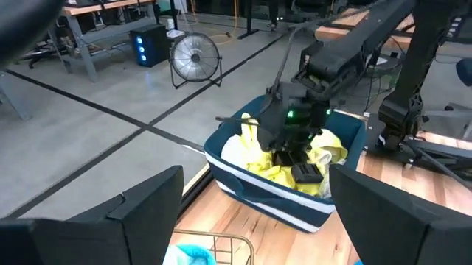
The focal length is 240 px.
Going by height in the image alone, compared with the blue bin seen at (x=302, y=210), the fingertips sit higher.
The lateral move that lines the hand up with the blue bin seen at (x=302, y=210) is 11 centimetres to the right.
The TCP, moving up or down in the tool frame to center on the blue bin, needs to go 22 centimetres down.
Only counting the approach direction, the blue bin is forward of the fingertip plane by 26 centimetres.
